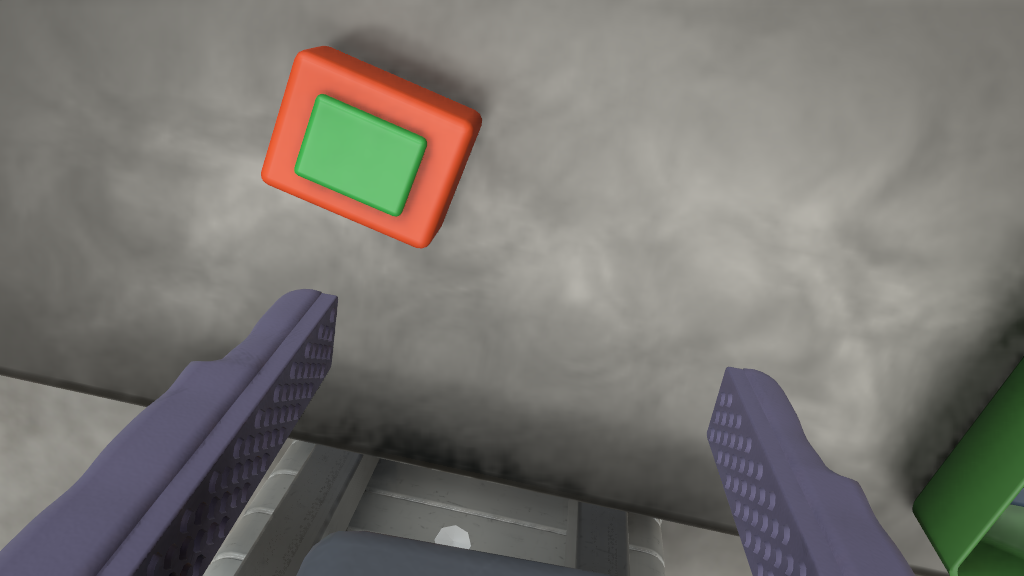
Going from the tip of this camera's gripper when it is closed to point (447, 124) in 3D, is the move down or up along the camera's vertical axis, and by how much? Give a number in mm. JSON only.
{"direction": "up", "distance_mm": 82}

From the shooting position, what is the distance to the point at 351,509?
35.10 inches

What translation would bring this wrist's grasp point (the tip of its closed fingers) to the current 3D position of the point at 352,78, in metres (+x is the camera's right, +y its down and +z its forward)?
(-0.066, -0.100, 0.152)

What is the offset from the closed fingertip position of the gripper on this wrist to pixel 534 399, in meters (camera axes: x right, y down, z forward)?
(0.008, 0.039, 0.232)

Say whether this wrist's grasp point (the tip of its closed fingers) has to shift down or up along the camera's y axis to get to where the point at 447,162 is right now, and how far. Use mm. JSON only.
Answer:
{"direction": "up", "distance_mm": 67}

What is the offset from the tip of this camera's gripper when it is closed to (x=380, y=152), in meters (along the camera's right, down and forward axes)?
(-0.056, -0.071, 0.155)

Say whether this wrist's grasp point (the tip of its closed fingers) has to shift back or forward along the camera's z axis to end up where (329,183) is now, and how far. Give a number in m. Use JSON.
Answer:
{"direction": "forward", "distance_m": 0.162}

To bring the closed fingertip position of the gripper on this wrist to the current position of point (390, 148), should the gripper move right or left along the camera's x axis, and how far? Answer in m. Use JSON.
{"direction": "left", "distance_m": 0.052}

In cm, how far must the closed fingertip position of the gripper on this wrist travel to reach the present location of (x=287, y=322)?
5.0

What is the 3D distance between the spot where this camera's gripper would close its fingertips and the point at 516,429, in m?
0.245

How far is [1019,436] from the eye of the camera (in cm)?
34.5

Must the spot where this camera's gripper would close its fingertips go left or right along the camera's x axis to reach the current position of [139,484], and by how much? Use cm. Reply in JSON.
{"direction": "left", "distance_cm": 4.8}

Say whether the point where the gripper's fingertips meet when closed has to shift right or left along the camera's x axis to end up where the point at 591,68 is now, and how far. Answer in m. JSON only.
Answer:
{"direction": "right", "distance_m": 0.031}

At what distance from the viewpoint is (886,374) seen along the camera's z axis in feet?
1.233

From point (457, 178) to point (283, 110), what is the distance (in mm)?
76

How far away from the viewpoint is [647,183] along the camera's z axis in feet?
1.168

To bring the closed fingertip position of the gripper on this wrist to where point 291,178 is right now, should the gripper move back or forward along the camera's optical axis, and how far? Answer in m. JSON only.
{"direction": "forward", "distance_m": 0.169}

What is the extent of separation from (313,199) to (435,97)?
67 mm

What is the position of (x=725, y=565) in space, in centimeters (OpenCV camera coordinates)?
(38.5, 50.1, 145.0)

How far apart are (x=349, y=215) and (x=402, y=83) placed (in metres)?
0.060
